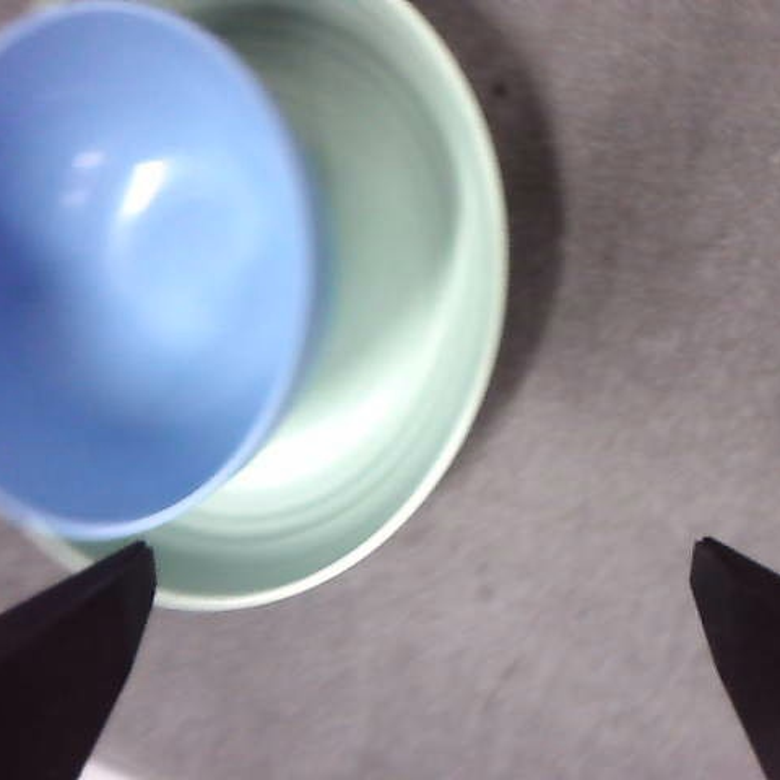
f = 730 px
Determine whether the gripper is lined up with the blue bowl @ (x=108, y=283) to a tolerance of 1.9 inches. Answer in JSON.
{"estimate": false}
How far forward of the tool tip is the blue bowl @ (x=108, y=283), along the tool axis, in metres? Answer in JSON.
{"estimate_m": 0.144}
